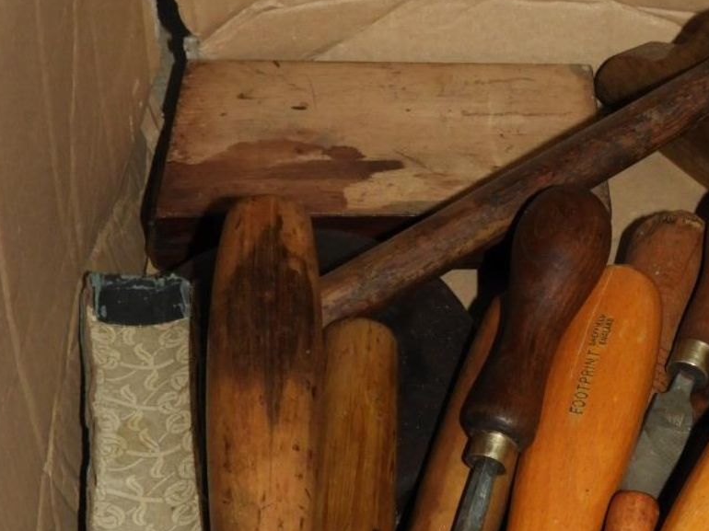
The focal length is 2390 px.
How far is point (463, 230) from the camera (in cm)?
85.6
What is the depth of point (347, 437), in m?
0.79
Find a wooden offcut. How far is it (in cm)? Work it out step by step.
Location: (351, 135)
Endpoints: (164, 167), (595, 100)
Size in the image = √((595 − 164)² + (167 − 100)²) = 436 px
Real size ≈ 17.2 cm
Distance = focal length × real size ÷ size in the image = 2390 × 17.2 ÷ 436 = 94.3 cm
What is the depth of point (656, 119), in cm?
89.1
